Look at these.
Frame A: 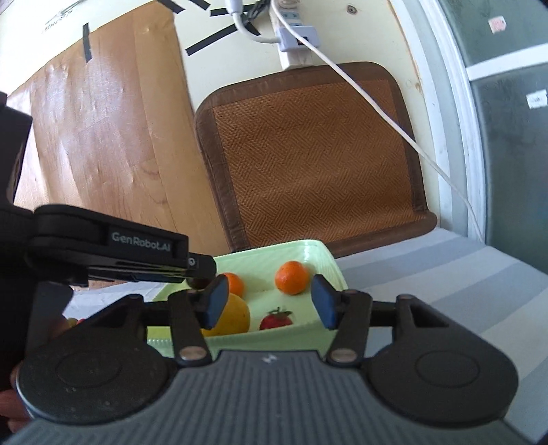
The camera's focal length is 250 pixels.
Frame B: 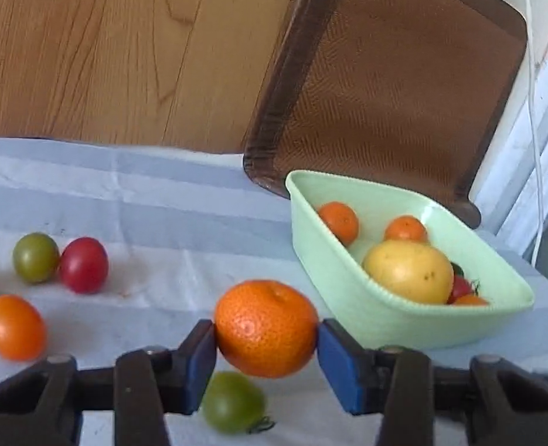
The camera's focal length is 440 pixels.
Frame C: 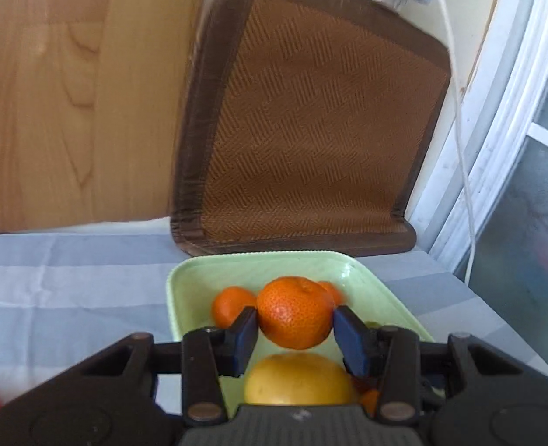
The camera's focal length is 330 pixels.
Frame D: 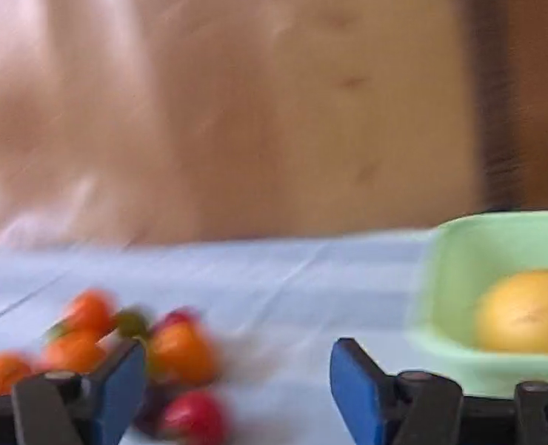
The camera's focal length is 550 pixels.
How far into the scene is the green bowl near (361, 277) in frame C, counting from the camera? The green bowl near (361, 277) in frame C has a depth from the camera of 27.9 cm.
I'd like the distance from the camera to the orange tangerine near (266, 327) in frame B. The orange tangerine near (266, 327) in frame B sits 14.1 cm from the camera.
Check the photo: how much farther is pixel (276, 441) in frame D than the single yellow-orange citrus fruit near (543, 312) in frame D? From the camera, pixel (276, 441) in frame D is more distant than the single yellow-orange citrus fruit near (543, 312) in frame D by 4.0 cm.
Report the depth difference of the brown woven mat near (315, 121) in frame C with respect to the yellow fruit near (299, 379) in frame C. From the viewpoint, the brown woven mat near (315, 121) in frame C is farther than the yellow fruit near (299, 379) in frame C by approximately 21.6 cm.
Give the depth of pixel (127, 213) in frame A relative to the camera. Looking through the camera, pixel (127, 213) in frame A is about 45.4 cm away.
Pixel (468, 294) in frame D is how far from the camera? The depth of pixel (468, 294) in frame D is 31.1 cm.
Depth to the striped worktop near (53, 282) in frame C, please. The striped worktop near (53, 282) in frame C appears at a camera distance of 24.6 cm.
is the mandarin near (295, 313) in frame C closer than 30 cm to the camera yep
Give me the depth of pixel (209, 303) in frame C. The range from the camera to pixel (209, 303) in frame C is 24.6 cm.
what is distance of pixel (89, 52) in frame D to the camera Along the camera's viewing axis, pixel (89, 52) in frame D is 53.7 cm out.
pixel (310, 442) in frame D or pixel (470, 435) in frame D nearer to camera Checking pixel (310, 442) in frame D against pixel (470, 435) in frame D, the one with less depth is pixel (470, 435) in frame D.
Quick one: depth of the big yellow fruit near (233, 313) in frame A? In camera coordinates, the big yellow fruit near (233, 313) in frame A has a depth of 18.4 cm.
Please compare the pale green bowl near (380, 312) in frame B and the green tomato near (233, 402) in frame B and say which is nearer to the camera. Of the pale green bowl near (380, 312) in frame B and the green tomato near (233, 402) in frame B, nearest the camera position is the green tomato.
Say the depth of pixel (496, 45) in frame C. The range from the camera to pixel (496, 45) in frame C is 39.3 cm.
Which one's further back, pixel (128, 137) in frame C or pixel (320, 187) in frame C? Of pixel (128, 137) in frame C and pixel (320, 187) in frame C, the one farther from the camera is pixel (320, 187) in frame C.
